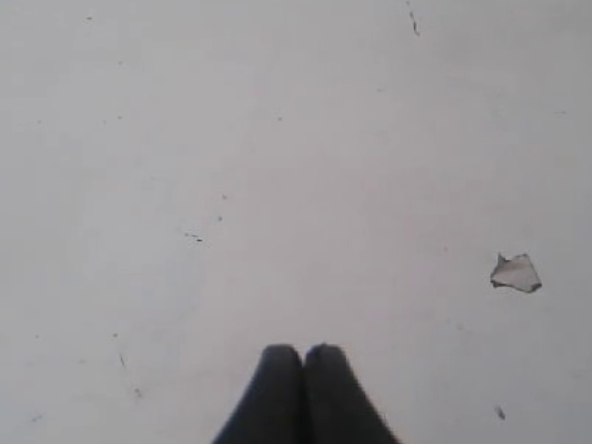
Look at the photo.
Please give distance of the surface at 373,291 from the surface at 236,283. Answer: 5.8 cm
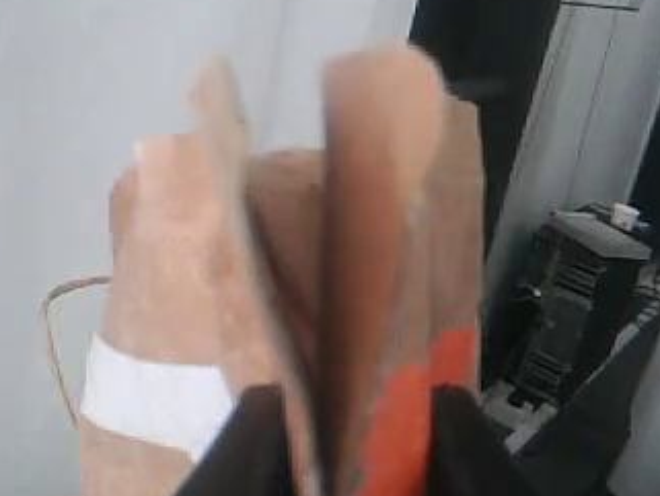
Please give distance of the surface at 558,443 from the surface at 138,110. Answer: 178.0 cm
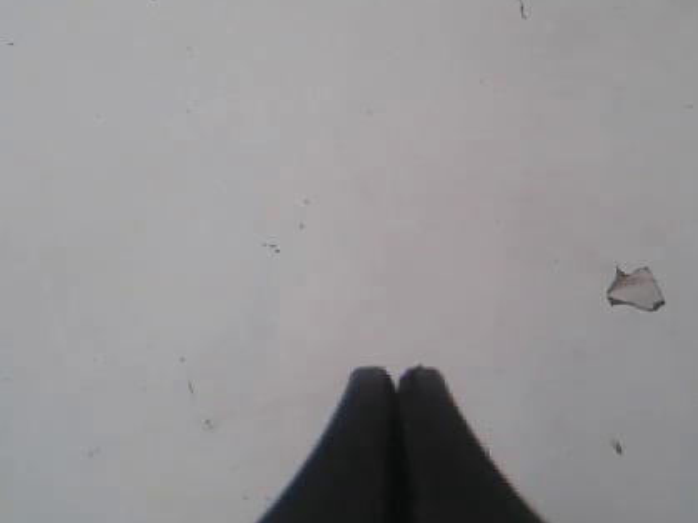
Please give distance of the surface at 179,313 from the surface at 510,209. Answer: 14.2 cm
